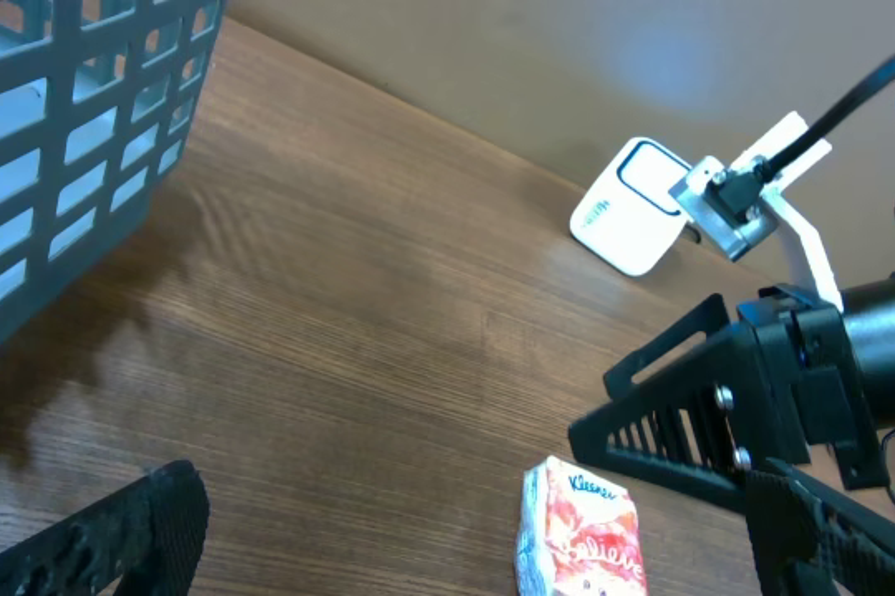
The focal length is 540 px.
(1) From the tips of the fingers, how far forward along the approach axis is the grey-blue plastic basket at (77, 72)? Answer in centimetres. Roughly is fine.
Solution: 9 cm
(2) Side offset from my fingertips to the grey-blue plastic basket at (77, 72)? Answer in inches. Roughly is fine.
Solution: left: 4 in
